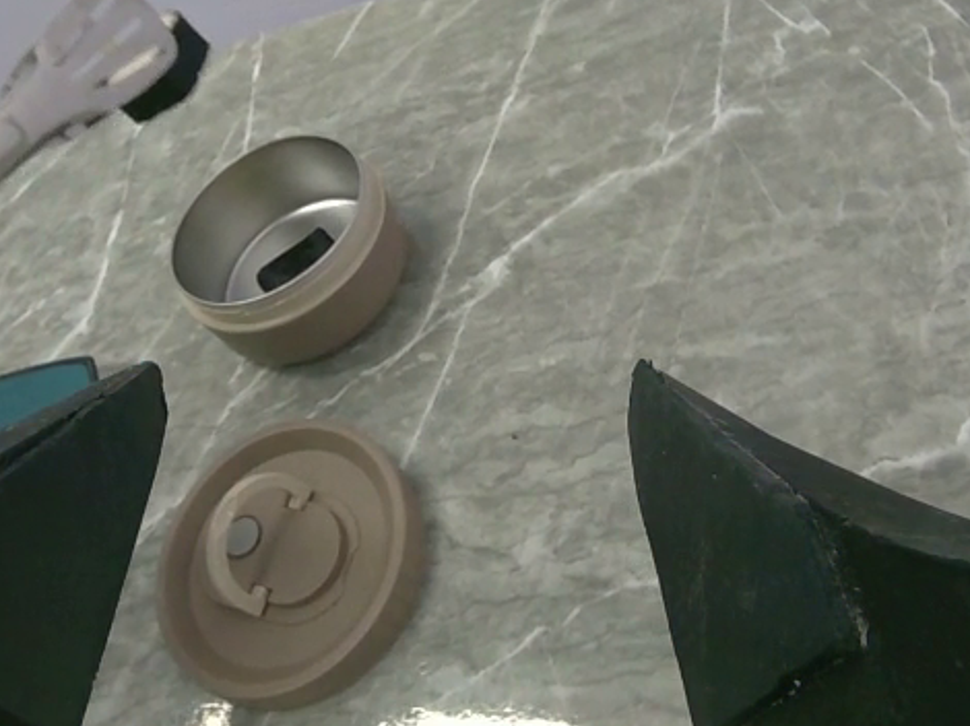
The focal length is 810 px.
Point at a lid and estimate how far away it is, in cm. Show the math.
Location: (292, 557)
Opposite edges: (188, 670), (393, 466)
Span in the image = √((393 - 188)² + (670 - 466)²) = 289 px
Actual span ≈ 11.1 cm
Distance from the camera = focal length · actual span / span in the image = 810 · 11.1 / 289 = 31.1 cm
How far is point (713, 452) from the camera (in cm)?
10.5
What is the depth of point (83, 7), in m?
0.34
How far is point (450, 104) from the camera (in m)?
0.49
